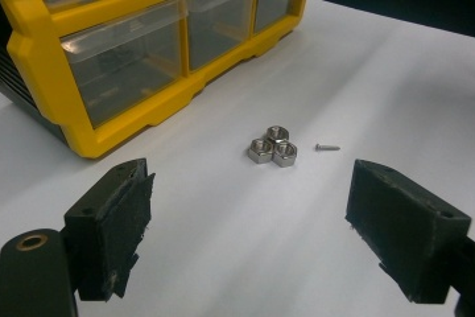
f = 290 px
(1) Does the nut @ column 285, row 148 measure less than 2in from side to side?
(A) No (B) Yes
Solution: (B)
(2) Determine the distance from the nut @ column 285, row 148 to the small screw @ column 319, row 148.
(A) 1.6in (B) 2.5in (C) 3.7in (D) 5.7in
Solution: (A)
